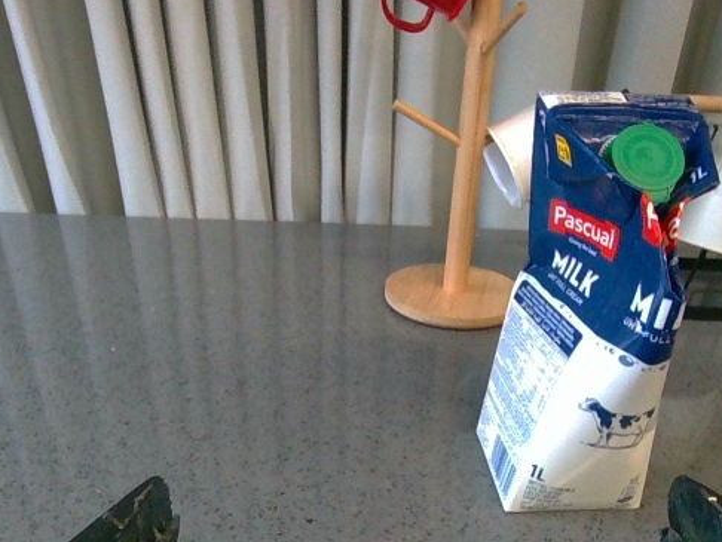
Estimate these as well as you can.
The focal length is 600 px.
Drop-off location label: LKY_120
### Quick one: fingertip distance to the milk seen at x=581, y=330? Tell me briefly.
About 187 millimetres.

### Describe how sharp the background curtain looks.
The curtain is slightly soft, but its vertical folds are still clearly visible.

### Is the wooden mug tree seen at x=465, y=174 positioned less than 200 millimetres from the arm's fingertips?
No.

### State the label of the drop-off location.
The drop-off location is labelled LKY_120.

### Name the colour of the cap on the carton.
Green.

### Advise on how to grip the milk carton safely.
Grip it gently around the sides and keep it upright so that it isn't crushed or spilled.

